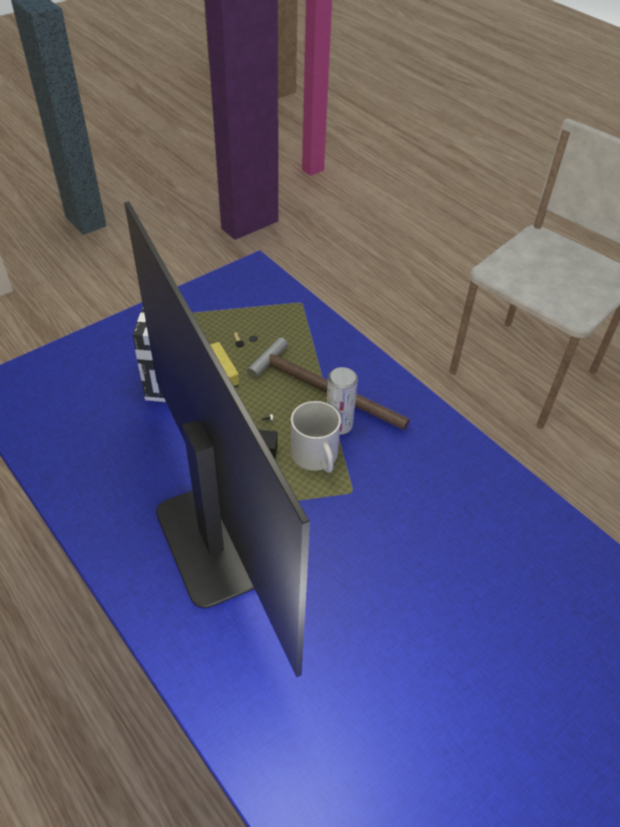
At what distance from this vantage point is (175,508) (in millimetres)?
1269

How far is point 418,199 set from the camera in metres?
3.562

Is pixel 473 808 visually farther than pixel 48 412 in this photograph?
No

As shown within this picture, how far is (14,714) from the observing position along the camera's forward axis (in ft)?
6.258

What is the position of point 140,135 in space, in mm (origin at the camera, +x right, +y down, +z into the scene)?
(-890, -1463, 3894)

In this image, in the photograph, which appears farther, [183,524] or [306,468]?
[306,468]

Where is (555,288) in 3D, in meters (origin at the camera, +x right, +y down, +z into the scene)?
(0.795, -0.405, 2.402)

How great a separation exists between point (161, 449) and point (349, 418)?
1.162 feet

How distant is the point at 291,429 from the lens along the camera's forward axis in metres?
1.308

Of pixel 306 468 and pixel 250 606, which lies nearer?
pixel 250 606

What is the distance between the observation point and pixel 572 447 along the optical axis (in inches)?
100.66

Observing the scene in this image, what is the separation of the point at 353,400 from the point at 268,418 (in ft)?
0.580

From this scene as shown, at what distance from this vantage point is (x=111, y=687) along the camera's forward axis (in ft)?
6.432

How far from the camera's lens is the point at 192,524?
49.17 inches

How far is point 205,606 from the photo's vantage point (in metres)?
1.152

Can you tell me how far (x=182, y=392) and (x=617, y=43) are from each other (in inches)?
196.12

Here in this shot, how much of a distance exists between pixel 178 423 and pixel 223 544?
218mm
